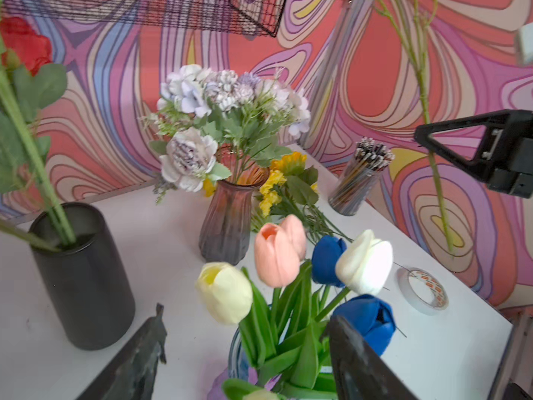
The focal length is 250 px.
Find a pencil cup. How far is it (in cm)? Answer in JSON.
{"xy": [359, 179], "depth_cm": 62.8}
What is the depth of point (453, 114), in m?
0.586
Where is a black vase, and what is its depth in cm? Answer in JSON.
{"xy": [83, 272], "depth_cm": 27.2}
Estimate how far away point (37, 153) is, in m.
0.259
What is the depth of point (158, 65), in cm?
52.3
